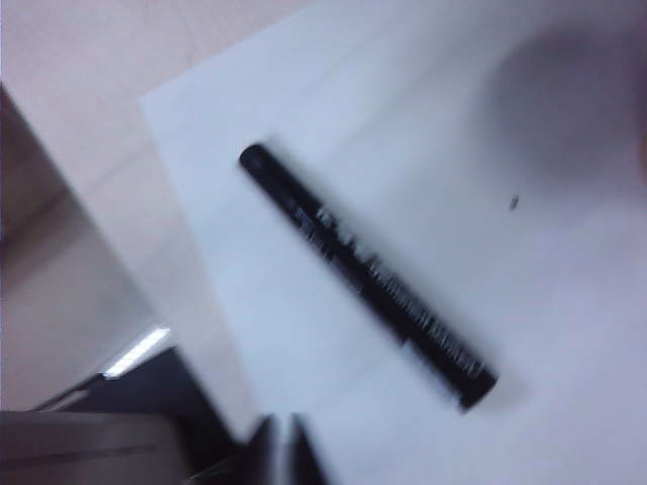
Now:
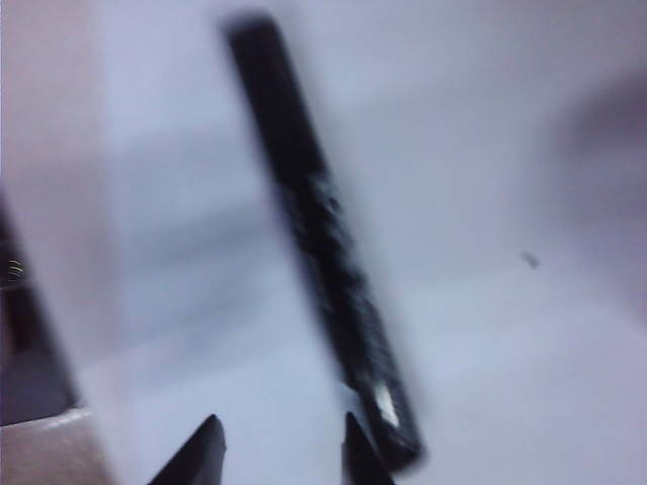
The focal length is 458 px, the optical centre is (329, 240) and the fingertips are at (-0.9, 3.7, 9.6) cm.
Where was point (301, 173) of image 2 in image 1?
[311, 214]
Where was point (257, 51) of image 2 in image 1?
[255, 160]
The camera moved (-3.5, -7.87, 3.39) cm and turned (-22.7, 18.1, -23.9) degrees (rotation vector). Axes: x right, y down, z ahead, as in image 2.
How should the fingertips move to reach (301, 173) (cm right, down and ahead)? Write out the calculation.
Same point in image 1: (311, 214)
Lens distortion: small
Without the rotation = (311, 214) rotated by (22.7, -18.1, 23.9) degrees = (208, -27)
Parallax in y = -27 - 173 = -200 px
Pixels from centre = -27 - 240 = -267 px
Depth = (focal length · move down - pixels from centre · move ahead) / parallax = (458 · (-7.87) - (-267) · 3.39) / (-200) = (-3604.46 - (-905.13)) / (-200) = -2699.33 / (-200) = 13.5 cm
Right of the camera = (x - centre x) · depth / focal length = (301 - 329) · 13.5 / 458 = -0.8 cm
Down from the camera = (y - centre y) · depth / focal length = (173 - 240) · 13.5 / 458 = -2.0 cm
Offset = (right, down, depth) - fingertips = (-0.8, -2.0, 13.5) - (-0.9, 3.7, 9.6) = (0.1, -5.7, 3.9) cm
If I closed now, would that point be between the fingertips? no
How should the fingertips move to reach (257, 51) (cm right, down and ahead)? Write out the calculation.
Same point in image 1: (255, 160)
Lens distortion: small
Without the rotation = (255, 160) rotated by (22.7, -18.1, 23.9) degrees = (163, -139)
Parallax in y = -139 - 51 = -190 px
Pixels from centre = -139 - 240 = -379 px
Depth = (focal length · move down - pixels from centre · move ahead) / parallax = (458 · (-7.87) - (-379) · 3.39) / (-190) = (-3604.46 - (-1284.81)) / (-190) = -2319.65 / (-190) = 12.2 cm
Right of the camera = (x - centre x) · depth / focal length = (257 - 329) · 12.2 / 458 = -1.9 cm
Down from the camera = (y - centre y) · depth / focal length = (51 - 240) · 12.2 / 458 = -5.0 cm
Offset = (right, down, depth) - fingertips = (-1.9, -5.0, 12.2) - (-0.9, 3.7, 9.6) = (-1.0, -8.7, 2.6) cm
If I closed now, would that point be between the fingertips? no
